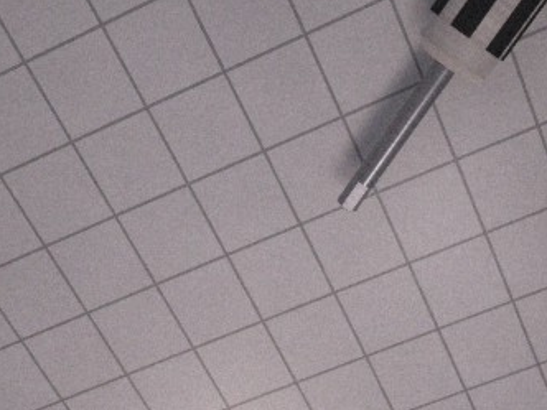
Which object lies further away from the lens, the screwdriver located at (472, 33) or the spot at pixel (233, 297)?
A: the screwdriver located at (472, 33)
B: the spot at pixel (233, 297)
B
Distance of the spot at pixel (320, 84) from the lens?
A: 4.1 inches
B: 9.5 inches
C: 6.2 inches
B
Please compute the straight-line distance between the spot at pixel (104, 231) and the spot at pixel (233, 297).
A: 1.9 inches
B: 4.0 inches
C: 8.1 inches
A
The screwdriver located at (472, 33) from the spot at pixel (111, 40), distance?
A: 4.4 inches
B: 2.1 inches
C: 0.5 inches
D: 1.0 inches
A
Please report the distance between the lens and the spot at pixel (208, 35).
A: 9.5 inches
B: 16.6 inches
A
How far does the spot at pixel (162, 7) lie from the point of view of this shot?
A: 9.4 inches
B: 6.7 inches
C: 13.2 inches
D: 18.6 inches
A
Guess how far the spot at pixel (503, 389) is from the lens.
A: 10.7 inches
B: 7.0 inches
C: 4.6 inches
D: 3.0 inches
A
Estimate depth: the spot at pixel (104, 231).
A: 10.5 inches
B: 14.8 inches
A
